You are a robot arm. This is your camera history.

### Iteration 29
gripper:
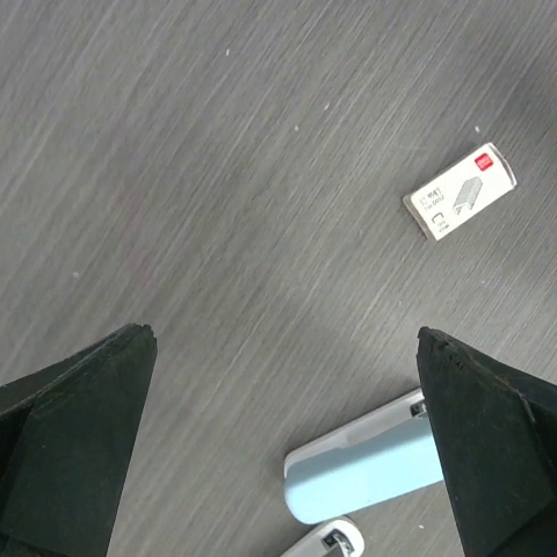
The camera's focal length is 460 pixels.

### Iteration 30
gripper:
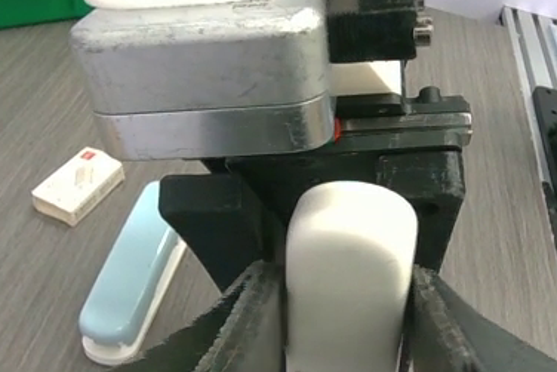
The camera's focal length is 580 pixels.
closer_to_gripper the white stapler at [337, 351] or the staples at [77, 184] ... the white stapler
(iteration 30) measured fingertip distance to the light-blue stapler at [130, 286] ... 20.0 centimetres
